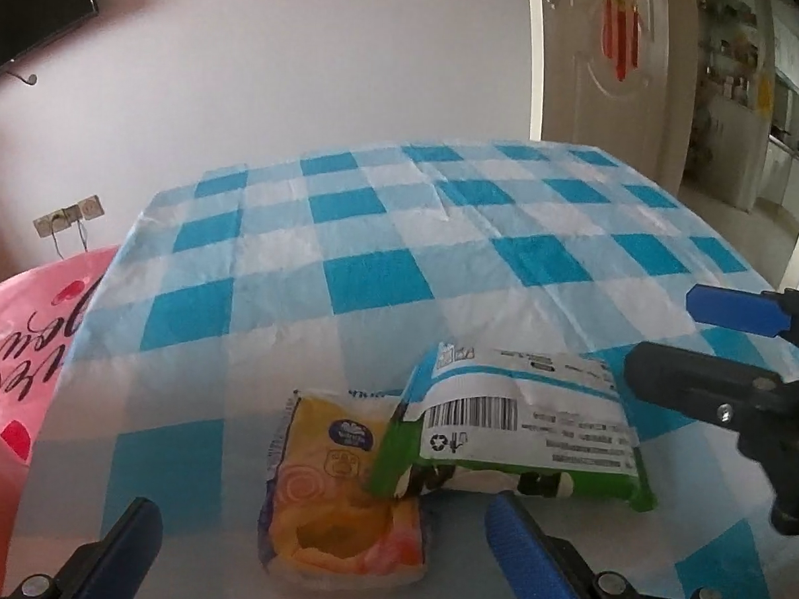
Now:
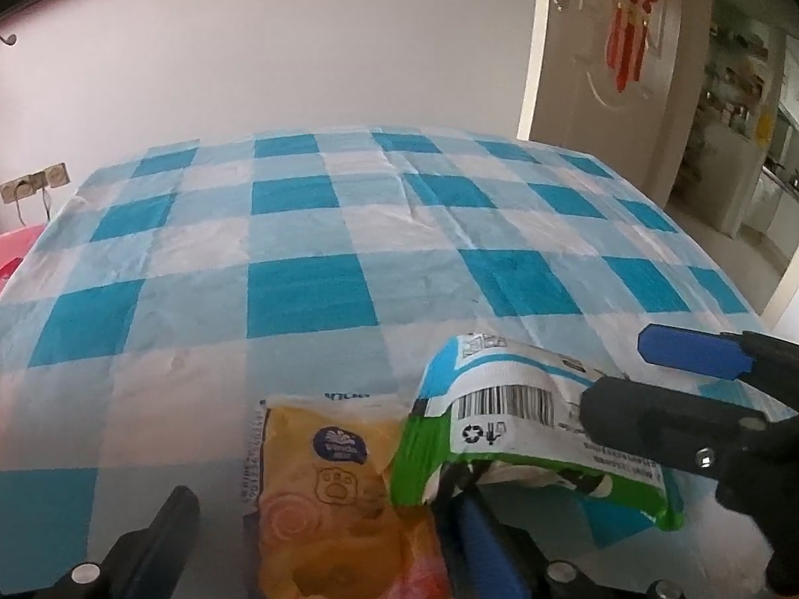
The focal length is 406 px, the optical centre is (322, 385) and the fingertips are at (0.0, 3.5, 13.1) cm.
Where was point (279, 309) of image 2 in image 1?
[355, 292]
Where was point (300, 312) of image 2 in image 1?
[373, 294]
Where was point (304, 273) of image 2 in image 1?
[370, 264]
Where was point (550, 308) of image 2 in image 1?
[567, 278]
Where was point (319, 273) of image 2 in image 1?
[382, 264]
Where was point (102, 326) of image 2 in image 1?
[204, 315]
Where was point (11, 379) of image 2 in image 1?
[124, 362]
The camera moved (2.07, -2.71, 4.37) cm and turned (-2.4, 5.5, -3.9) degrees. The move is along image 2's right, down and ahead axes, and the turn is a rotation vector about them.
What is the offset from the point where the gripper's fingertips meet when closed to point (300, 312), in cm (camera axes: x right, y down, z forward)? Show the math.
In image 1: (373, 294)
Lens distortion: small
Without the rotation = (373, 294) rotated by (2.4, -5.5, 3.9) degrees = (341, 279)
Parallax in x = 341 − 300 = 41 px
Pixels from centre = 341 − 322 = 19 px
Depth = (focal length × move right − pixels from centre × move ahead) / parallax = (406 × 2.07 − 19 × 4.37) / 41 = (840.42 − 83.03) / 41 = 757.39 / 41 = 18.5 cm
Right of the camera = (x − centre x) × depth / focal length = (300 − 322) × 18.5 / 406 = -1.0 cm
Down from the camera = (y − centre y) × depth / focal length = (312 − 385) × 18.5 / 406 = -3.3 cm
Offset = (right, down, depth) − fingertips = (-1.0, -3.3, 18.5) − (0.0, 3.5, 13.1) = (-1.0, -6.8, 5.4) cm
Between the fingers? no
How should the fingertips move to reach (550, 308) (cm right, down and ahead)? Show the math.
In image 1: (567, 278)
Lens distortion: too large to triangulate
Depth ≈ 18.0 cm
Right of the camera ≈ 11.5 cm
Down from the camera ≈ -3.9 cm
Offset = (right, down, depth) − fingertips = (11.5, -3.9, 18.0) − (0.0, 3.5, 13.1) = (11.5, -7.4, 4.9) cm
Between the fingers? no
